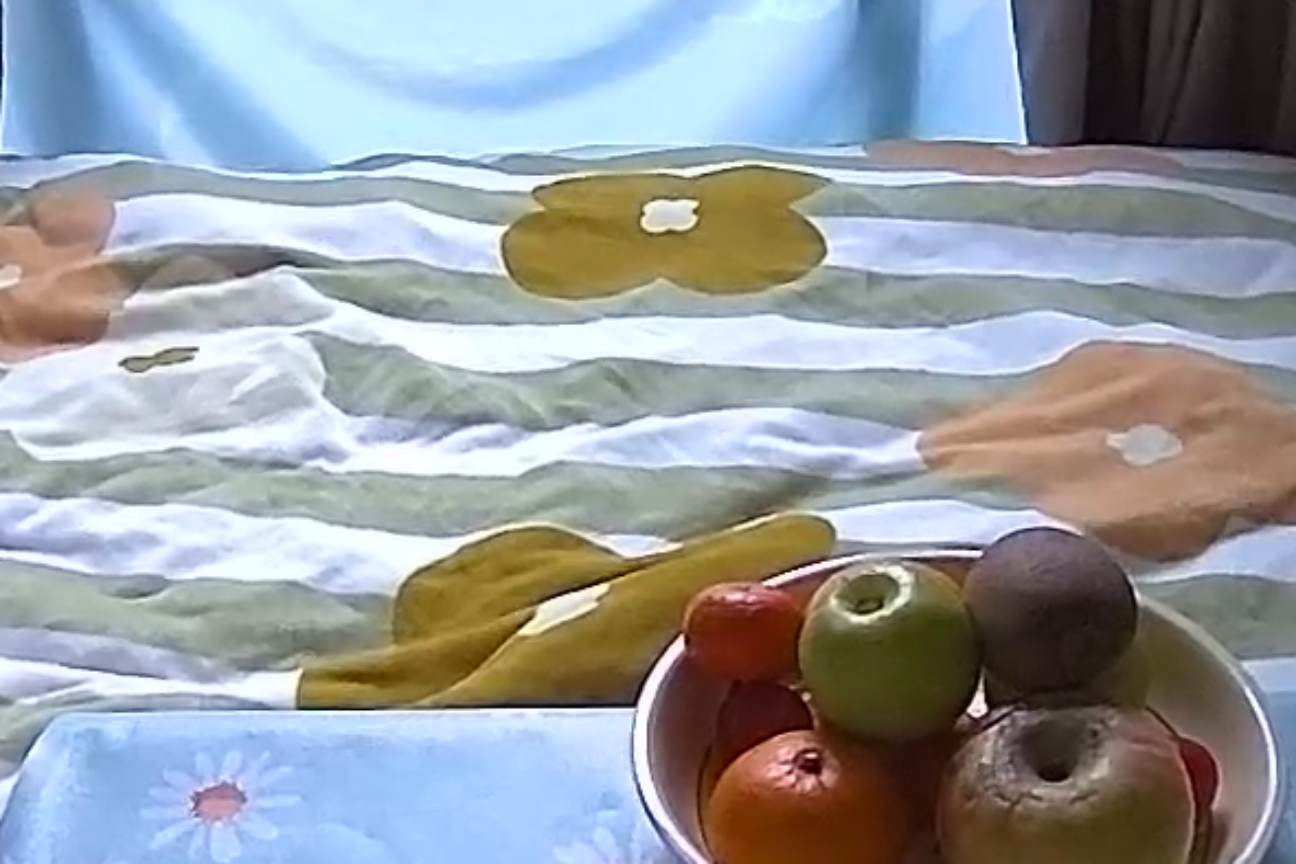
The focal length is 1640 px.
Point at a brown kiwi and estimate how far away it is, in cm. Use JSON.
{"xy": [1049, 612], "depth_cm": 46.0}
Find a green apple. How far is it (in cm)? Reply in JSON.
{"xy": [889, 652], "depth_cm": 46.3}
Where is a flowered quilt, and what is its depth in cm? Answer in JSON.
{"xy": [325, 415], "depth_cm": 111.1}
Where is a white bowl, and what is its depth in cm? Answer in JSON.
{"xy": [1235, 832], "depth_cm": 47.4}
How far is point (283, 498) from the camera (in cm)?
103.7
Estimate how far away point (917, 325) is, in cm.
120.0
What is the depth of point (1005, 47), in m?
1.704
